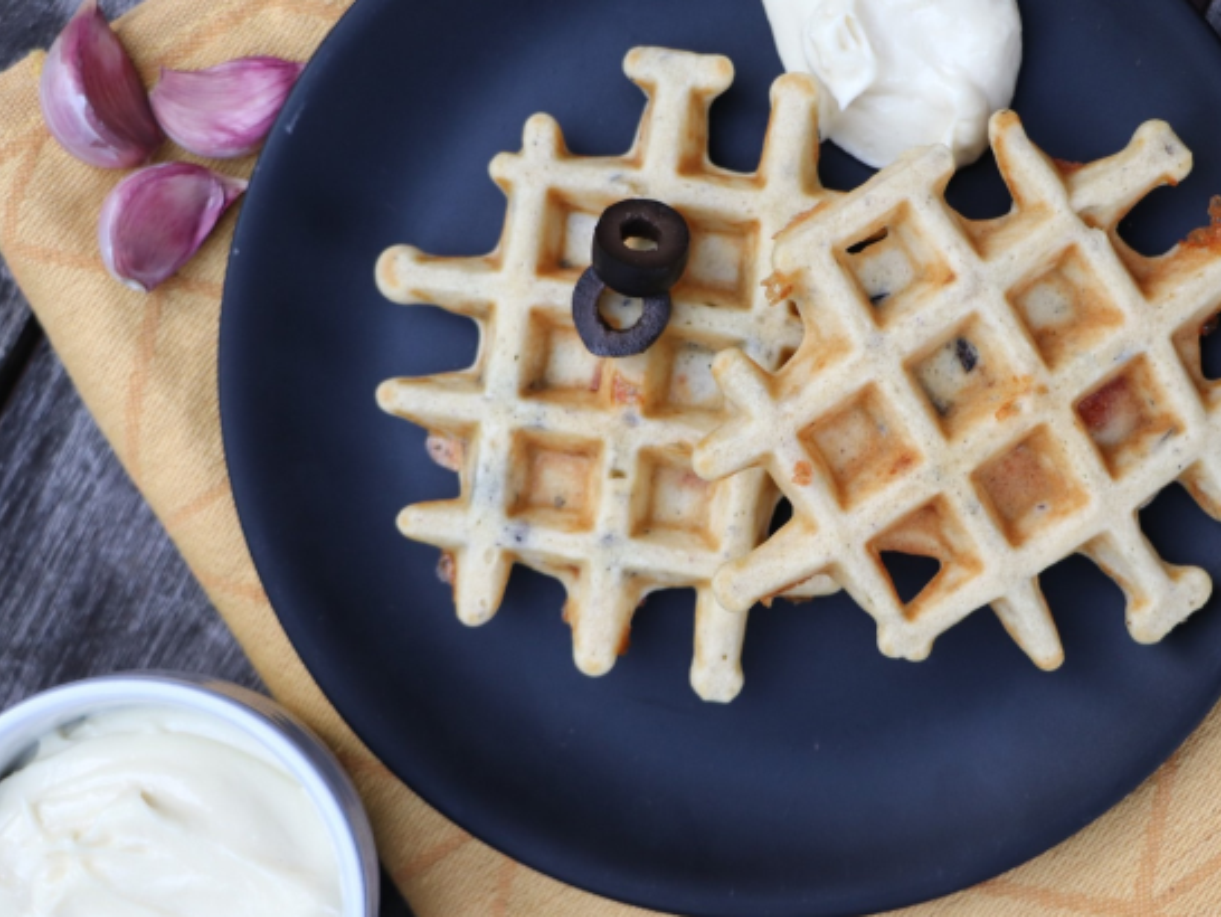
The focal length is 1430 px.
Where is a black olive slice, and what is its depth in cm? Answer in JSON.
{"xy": [613, 336], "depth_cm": 26.0}
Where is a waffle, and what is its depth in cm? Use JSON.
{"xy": [591, 414], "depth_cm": 27.5}
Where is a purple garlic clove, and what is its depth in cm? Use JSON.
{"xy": [224, 104], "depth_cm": 31.0}
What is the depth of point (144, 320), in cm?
31.7
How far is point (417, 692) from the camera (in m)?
0.304
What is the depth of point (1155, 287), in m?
0.274
